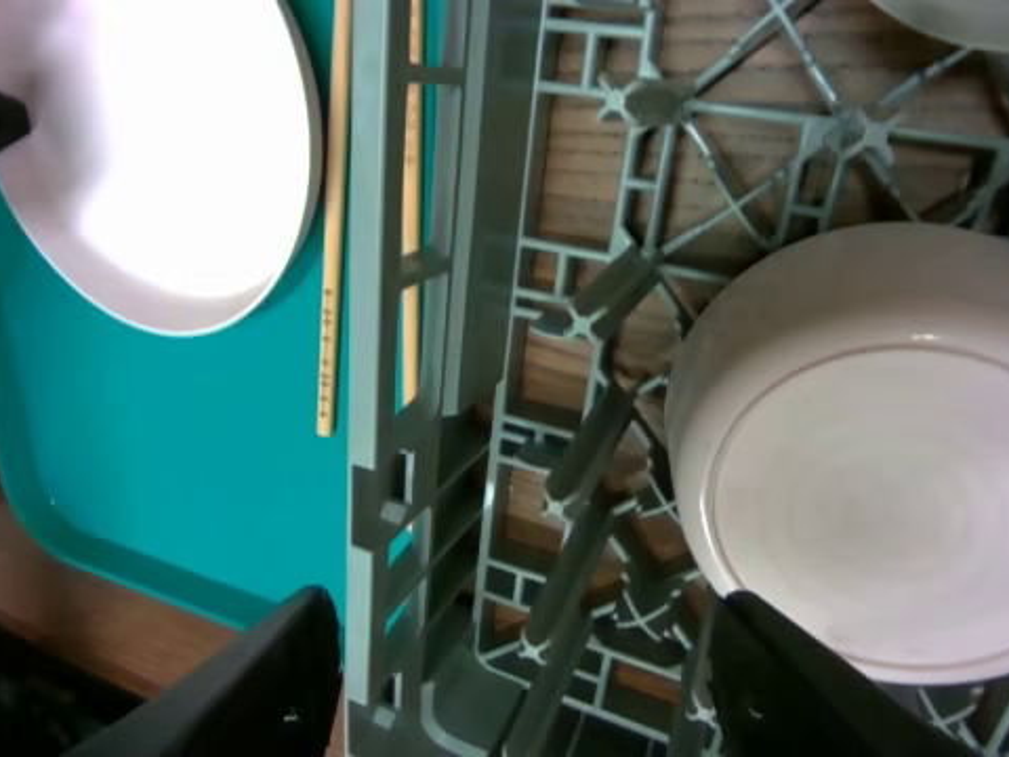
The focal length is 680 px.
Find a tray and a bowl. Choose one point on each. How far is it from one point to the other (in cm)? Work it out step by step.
Tray: pixel (173, 472), depth ≈ 38.0 cm
Bowl: pixel (915, 461), depth ≈ 14.4 cm
Offset in the image plane ≈ 28.1 cm
Depth offset = 38.0 - 14.4 = 23.6 cm
Straight-line distance = √(offset in the image plane² + depth offset²) = √(28.1² + 23.6²) = 36.7 cm
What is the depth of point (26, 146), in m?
0.330
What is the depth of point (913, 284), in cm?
14.5
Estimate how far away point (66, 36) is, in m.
0.302
